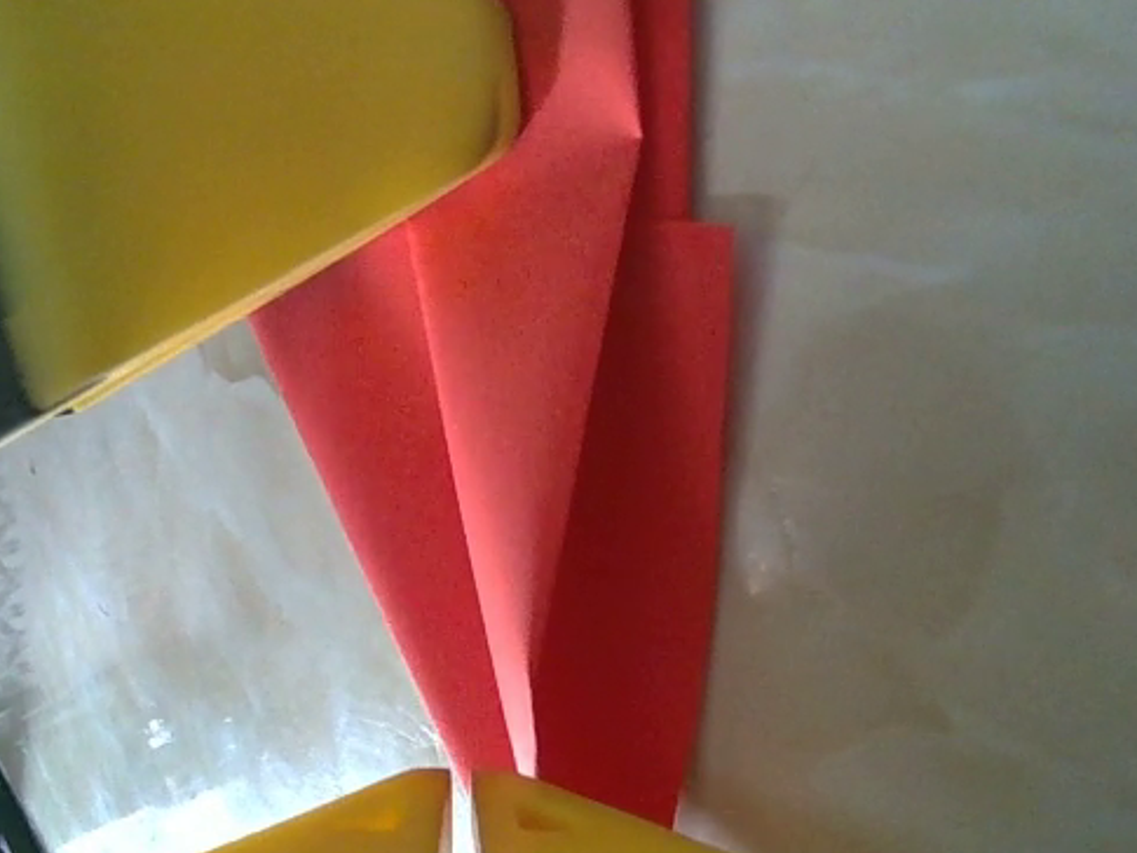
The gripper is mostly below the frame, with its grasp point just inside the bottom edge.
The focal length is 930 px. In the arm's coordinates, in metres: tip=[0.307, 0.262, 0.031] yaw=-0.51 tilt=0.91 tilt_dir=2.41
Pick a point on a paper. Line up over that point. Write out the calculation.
Paper: pixel (580, 434)
Where the gripper would land: (552, 770)
Gap right in the image ≈ 0.002 m
Gap up in the image ≈ 0.038 m
Image right, in the arm's axes = (cos(yaw), sin(yaw)) = (cos(-0.51), sin(-0.51)) = (0.873, -0.488)
Image up, in the arm's axes = (-sin(yaw), cos(yaw)) = (0.488, 0.873)
Move = gap right × image right + gap up × image up = 0.002 × (0.873, -0.488) + 0.038 × (0.488, 0.873) = (0.020, 0.032) m
New position = tip + move = (0.307, 0.262) + (0.020, 0.032) = (0.327, 0.294) m
Length of the move = √(0.020² + 0.032²) = 0.038 m
Lined up before the move (within 0.02 m)? 0.038 ≥ 0.02, so no
